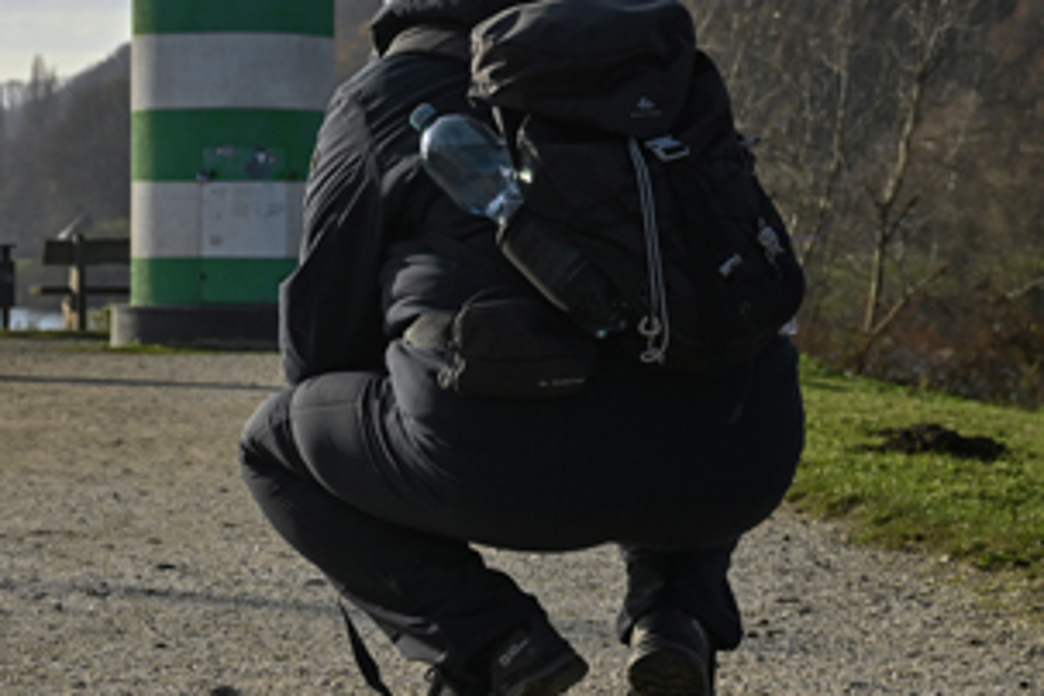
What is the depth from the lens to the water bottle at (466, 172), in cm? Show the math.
Edges: (415, 109), (516, 210)
Real span across the view ≈ 26.1 cm
Span in pixels = sqrt((516 - 415)^2 + (210 - 109)^2) = 143 px
Focal length ≈ 2060 px
Depth = focal length * real span / span in pixels = 2060 * 26.1 / 143 = 376.0 cm
